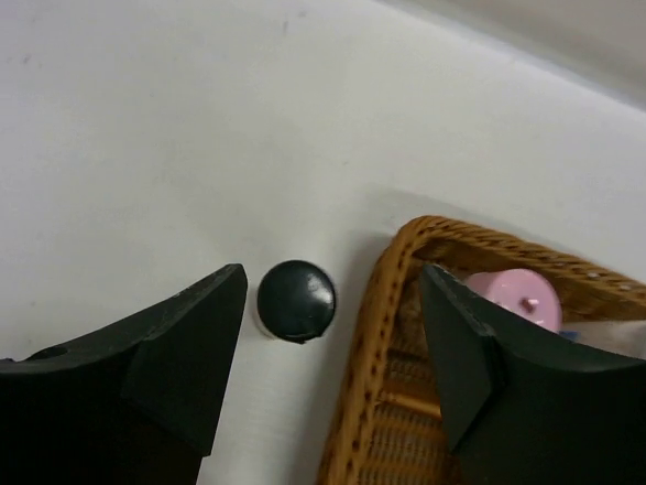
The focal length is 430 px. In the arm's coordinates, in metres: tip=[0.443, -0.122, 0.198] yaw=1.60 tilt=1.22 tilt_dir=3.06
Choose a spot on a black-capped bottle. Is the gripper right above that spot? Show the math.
Black-capped bottle: pixel (295, 301)
Going straight down, the gripper lands at: (293, 303)
Gap right in the picture ~ 0.001 m
Gap up in the picture ~ 0.001 m
Picture right, in the arm's axes = (cos(yaw), sin(yaw)) = (cos(1.60), sin(1.60)) = (-0.029, 1.000)
Picture up, in the arm's axes = (-sin(yaw), cos(yaw)) = (-1.000, -0.029)
Move = gap right * picture right + gap up * picture up = 0.001 * (-0.029, 1.000) + 0.001 * (-1.000, -0.029) = (-0.001, 0.001) m
Goal = tip + move = (0.443, -0.122) + (-0.001, 0.001) = (0.442, -0.121) m
Distance to move = sqrt((-0.001)**2 + 0.001**2) = 0.001 m
Lined up (within 0.02 m)? 0.001 < 0.02, so yes
